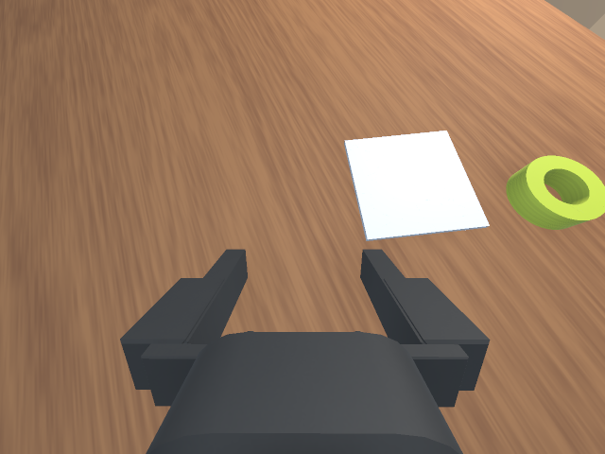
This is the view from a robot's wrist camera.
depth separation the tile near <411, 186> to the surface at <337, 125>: 3.1 centimetres.
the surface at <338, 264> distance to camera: 17.1 centimetres.
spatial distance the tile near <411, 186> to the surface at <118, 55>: 36.1 centimetres.
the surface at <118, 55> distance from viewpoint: 26.5 centimetres.
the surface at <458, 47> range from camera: 26.3 centimetres.
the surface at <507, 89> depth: 23.7 centimetres.
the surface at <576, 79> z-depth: 24.1 centimetres.
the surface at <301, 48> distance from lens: 26.6 centimetres.
